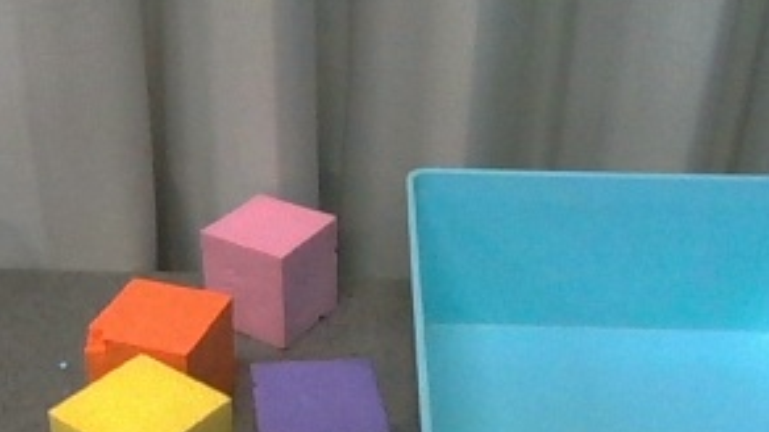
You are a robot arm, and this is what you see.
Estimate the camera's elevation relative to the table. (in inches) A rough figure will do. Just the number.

14

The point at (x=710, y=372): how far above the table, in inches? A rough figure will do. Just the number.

0

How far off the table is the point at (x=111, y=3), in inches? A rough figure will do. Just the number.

7

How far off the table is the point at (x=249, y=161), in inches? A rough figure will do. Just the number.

3

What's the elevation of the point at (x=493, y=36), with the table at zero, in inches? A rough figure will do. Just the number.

6

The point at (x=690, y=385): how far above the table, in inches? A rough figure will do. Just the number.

0

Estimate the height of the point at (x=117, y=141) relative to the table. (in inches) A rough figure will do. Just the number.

4

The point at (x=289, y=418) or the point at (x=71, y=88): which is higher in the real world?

point at (x=71, y=88)

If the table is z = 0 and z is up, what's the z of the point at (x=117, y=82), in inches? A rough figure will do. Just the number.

5

